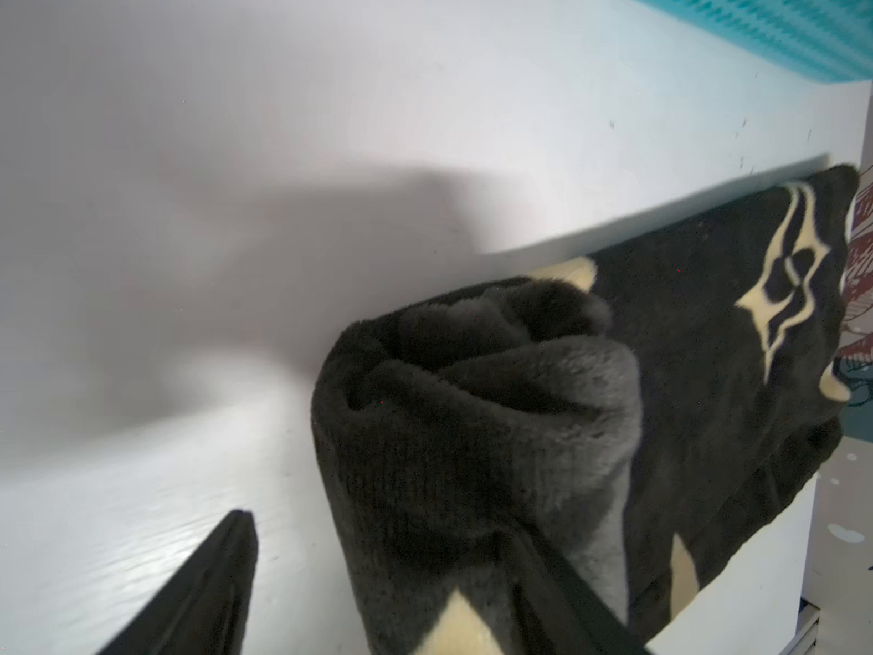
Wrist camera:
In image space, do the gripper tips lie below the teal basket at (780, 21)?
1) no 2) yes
2
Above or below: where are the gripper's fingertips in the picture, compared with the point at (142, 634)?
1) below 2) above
2
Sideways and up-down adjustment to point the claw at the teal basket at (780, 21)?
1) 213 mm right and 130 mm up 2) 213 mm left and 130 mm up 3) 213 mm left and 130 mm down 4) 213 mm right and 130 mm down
1
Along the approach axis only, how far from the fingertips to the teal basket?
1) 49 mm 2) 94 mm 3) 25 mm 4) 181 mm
4
